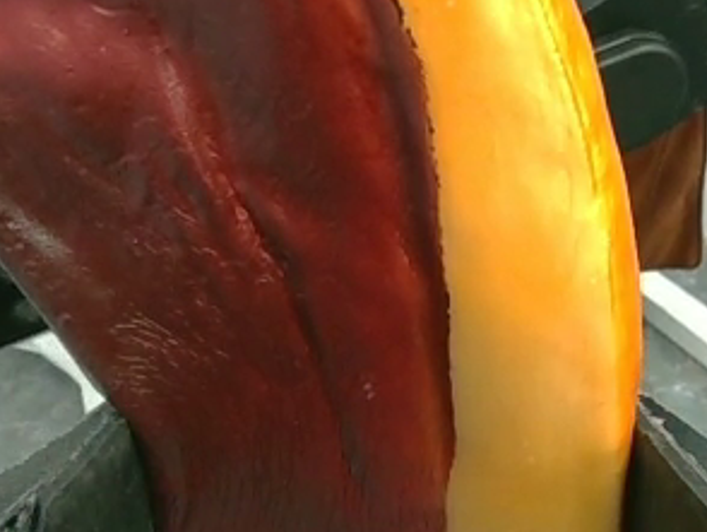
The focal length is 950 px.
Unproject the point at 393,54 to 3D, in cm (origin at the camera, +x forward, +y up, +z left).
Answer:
(9.6, 2.1, -0.4)

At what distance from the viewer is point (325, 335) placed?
0.111m

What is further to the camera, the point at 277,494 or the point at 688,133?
the point at 688,133

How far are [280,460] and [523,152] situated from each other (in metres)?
0.051

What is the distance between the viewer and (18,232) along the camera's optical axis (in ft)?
0.375

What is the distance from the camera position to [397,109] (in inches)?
3.88

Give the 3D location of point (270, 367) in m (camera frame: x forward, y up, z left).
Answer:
(0.116, -0.012, 0.010)

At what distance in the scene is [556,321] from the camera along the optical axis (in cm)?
10.5

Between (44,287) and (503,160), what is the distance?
58 mm

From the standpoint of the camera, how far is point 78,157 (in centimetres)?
11.0

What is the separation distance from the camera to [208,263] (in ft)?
0.368

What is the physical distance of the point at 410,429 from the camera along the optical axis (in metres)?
0.112

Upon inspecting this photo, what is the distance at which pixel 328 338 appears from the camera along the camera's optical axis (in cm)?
11.1

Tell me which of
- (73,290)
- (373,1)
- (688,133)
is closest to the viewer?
(373,1)

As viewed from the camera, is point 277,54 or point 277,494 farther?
point 277,494

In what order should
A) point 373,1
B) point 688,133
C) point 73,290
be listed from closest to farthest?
1. point 373,1
2. point 73,290
3. point 688,133

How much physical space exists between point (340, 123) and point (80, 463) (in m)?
0.050

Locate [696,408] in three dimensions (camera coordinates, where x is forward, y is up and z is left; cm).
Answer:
(60.7, -9.3, -22.5)

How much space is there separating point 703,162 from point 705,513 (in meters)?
0.539

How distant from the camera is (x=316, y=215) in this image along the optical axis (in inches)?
4.16

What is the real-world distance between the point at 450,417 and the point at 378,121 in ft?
0.117

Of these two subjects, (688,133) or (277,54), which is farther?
(688,133)

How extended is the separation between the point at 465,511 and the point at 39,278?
0.059 metres
